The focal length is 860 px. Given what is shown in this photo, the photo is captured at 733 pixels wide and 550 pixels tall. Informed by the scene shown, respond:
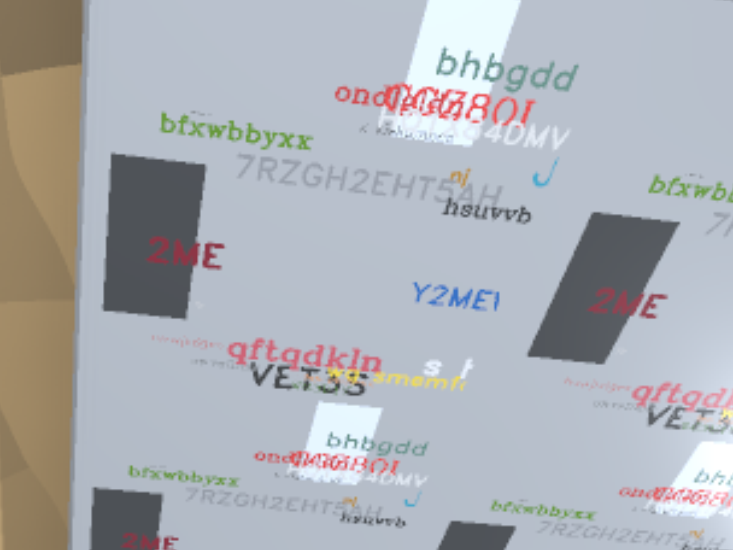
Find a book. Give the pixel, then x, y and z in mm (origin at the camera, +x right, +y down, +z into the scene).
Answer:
[464, 307], at (17, 6, 156)

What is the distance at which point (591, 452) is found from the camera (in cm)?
18.1

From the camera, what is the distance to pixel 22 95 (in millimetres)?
134

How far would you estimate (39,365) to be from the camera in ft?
0.543

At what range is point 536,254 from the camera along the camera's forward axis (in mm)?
151

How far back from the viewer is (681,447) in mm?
183

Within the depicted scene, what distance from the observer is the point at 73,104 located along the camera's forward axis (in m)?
0.137

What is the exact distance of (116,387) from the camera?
157 millimetres
